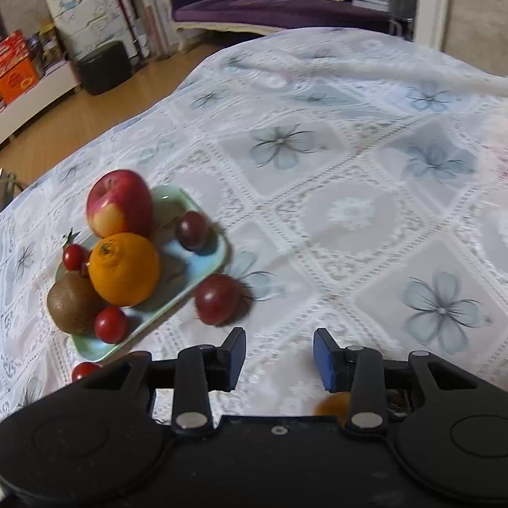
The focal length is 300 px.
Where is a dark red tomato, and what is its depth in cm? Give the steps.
Position in the image: (218, 292)
Edge pixels: (217, 273), (217, 325)
Size in pixels = 325 - 273 = 52 px
Actual size ≈ 4.2 cm
Distance from the camera = focal length · actual size / size in pixels = 300 · 4.2 / 52 = 24.2 cm
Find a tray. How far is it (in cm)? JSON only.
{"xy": [185, 269], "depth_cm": 27.9}
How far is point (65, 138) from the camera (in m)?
1.310
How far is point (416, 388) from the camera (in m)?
0.072
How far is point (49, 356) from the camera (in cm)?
22.8
